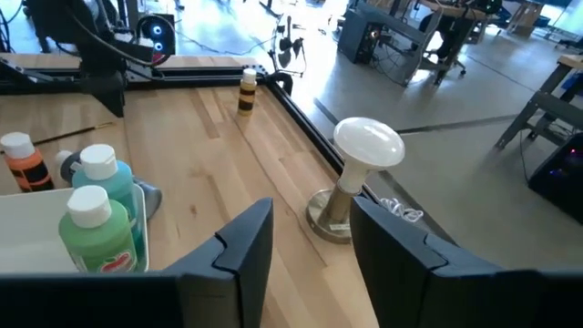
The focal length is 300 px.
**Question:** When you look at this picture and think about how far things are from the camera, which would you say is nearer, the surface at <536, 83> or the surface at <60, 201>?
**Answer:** the surface at <60, 201>

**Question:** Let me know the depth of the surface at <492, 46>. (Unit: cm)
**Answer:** approximately 496.0 cm

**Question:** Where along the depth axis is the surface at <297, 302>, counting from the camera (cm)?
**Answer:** approximately 36.9 cm

